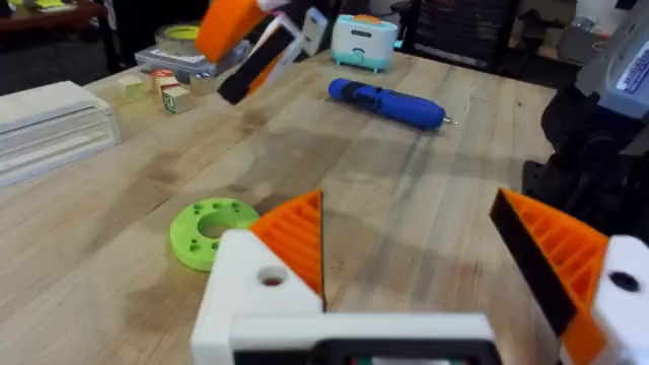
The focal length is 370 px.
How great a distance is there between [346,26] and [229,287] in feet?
2.388

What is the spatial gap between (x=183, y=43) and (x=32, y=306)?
0.501 meters

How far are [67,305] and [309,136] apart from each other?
1.192 ft

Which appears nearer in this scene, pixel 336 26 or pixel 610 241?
pixel 610 241

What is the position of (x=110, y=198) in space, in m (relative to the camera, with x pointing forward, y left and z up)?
(0.410, 0.235, -0.013)

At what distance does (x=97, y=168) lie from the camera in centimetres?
44.8

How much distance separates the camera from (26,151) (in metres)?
0.431

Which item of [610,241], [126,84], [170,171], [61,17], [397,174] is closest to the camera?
[610,241]

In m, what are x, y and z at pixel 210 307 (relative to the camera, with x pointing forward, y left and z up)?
(0.121, 0.036, -0.040)

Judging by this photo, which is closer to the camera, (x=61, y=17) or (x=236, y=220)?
(x=236, y=220)

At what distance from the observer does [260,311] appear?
12.1 centimetres

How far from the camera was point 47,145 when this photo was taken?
0.445 meters

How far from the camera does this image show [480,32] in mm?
1524

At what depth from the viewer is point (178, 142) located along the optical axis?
0.511 m

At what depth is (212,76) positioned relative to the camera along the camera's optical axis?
2.066 feet

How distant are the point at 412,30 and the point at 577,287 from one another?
1.687 metres

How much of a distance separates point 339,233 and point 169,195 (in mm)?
199

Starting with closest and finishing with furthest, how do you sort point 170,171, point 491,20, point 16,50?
point 170,171 < point 491,20 < point 16,50

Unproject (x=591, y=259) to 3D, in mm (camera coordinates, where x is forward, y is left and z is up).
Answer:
(148, -108, -29)

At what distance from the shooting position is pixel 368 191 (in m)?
0.467

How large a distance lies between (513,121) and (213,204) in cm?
56.5

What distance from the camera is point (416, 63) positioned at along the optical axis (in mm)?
881

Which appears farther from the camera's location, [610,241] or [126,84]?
[126,84]
